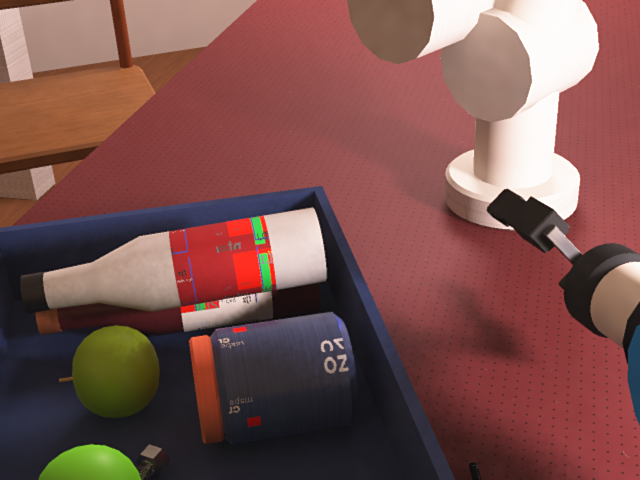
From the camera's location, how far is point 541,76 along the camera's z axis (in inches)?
32.94

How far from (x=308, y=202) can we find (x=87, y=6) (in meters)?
2.792

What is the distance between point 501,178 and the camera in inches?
36.32

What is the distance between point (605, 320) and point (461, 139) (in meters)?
0.554

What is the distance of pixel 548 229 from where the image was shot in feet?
2.034

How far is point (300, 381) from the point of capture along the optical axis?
627mm

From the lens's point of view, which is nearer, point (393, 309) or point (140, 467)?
point (140, 467)

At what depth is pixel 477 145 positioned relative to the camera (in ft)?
3.062

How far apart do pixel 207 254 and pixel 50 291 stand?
0.402ft

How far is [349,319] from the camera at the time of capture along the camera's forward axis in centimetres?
75.8

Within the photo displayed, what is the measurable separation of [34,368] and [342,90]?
0.659 metres

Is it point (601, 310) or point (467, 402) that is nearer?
point (601, 310)

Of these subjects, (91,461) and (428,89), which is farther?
(428,89)

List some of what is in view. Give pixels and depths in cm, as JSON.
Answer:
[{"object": "bottle", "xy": [190, 266], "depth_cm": 70.1}]

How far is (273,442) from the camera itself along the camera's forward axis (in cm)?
66.7

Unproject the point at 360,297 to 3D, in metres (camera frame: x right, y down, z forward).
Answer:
(0.030, 0.043, 0.696)

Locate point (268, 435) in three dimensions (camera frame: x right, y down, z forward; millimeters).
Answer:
(-36, 136, 644)

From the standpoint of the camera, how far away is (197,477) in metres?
0.640
